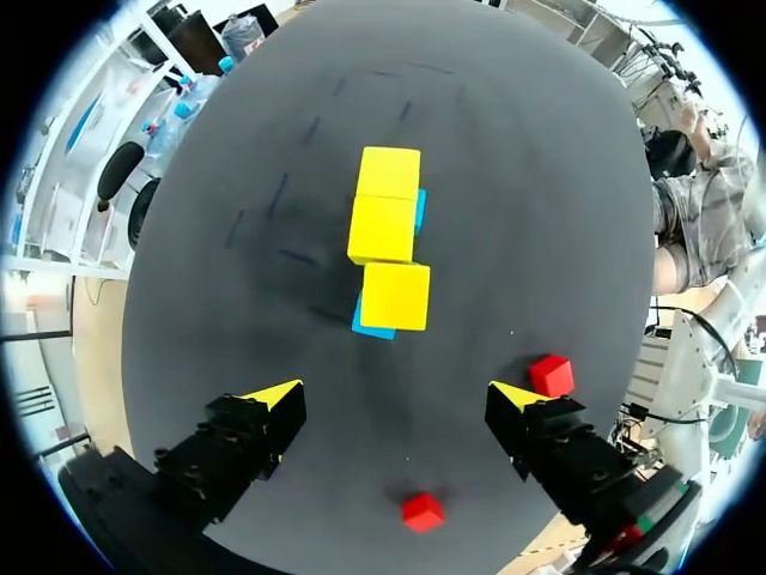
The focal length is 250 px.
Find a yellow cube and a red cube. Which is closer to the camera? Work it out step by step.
Yellow cube: pixel (395, 288), depth ≈ 11.3 cm
Red cube: pixel (552, 377), depth ≈ 17.3 cm
Compare the depths: 11.3 < 17.3
Answer: yellow cube
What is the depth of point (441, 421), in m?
0.201
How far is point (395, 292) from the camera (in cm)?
11.3
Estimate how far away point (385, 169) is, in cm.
11.7
